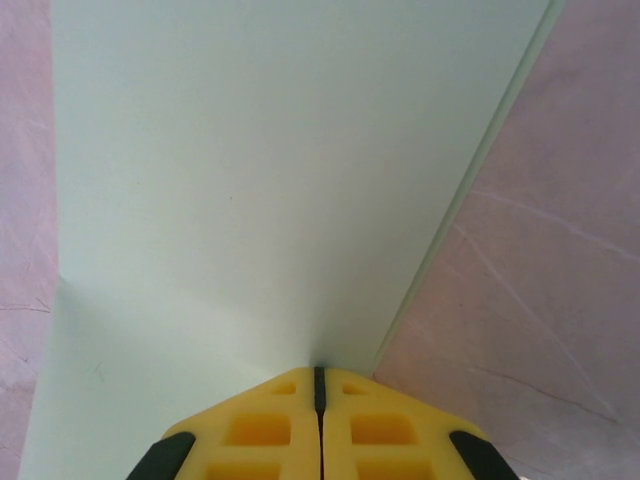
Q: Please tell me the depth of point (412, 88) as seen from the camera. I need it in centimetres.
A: approx. 6.3 cm
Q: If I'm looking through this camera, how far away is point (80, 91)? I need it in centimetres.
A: approx. 9.3 cm
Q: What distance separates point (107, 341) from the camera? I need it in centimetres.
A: approx. 12.6 cm
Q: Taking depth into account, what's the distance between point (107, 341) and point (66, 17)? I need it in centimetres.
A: approx. 9.2 cm
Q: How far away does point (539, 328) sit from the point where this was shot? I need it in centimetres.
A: approx. 6.8 cm
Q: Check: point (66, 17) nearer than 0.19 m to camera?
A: yes
